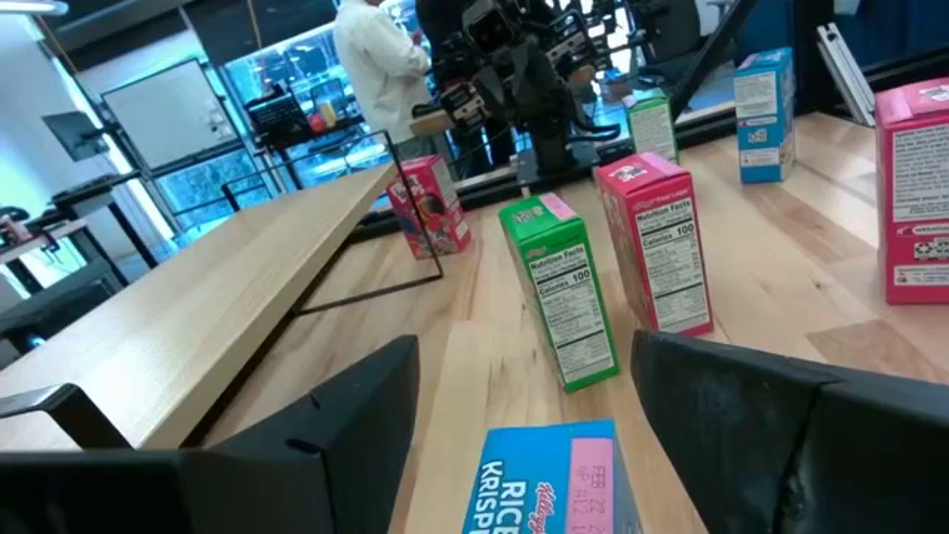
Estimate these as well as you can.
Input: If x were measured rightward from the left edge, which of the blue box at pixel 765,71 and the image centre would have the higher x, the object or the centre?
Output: the object
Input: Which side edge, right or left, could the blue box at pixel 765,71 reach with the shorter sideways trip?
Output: right
